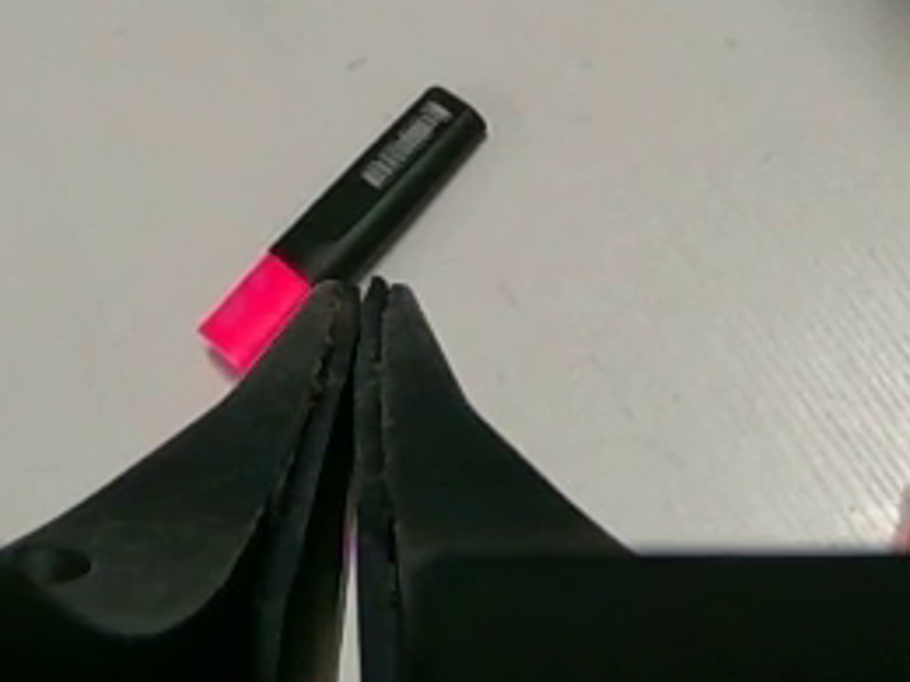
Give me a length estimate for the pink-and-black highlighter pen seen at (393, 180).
approx. 105mm
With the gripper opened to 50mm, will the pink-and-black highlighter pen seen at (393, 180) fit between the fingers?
yep
